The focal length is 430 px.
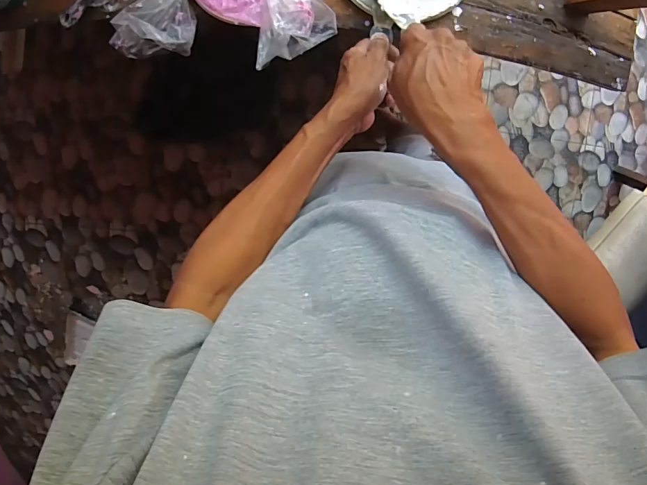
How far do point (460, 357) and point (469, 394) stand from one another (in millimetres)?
22

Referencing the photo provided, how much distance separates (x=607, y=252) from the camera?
0.985 metres

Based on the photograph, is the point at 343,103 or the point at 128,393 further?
the point at 343,103

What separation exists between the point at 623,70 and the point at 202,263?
0.625 meters

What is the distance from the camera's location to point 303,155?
0.375 m

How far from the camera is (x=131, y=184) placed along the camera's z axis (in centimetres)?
130.0

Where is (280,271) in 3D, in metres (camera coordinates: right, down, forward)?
(-0.033, 0.022, 0.330)

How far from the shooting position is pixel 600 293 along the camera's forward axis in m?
0.276

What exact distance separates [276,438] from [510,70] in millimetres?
1294

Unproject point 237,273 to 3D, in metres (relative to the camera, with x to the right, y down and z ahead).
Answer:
(-0.070, 0.025, 0.346)

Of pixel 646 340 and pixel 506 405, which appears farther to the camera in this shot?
pixel 646 340

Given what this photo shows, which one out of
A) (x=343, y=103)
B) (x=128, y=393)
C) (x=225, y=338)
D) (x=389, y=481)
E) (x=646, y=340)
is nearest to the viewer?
(x=389, y=481)

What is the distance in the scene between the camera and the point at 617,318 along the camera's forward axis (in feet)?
0.886

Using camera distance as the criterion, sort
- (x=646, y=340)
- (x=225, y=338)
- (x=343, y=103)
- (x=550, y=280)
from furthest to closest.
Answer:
(x=646, y=340) → (x=343, y=103) → (x=550, y=280) → (x=225, y=338)

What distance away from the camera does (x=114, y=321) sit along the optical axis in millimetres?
273

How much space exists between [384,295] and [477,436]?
114mm

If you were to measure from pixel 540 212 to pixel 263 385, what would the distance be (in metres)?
0.224

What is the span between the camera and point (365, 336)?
264mm

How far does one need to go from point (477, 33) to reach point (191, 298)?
45.7 centimetres

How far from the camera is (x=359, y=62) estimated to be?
399 millimetres

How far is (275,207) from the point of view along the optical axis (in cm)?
36.8

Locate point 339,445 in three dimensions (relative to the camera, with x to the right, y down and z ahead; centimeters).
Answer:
(0.5, 9.5, 18.4)

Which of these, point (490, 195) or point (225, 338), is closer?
point (225, 338)
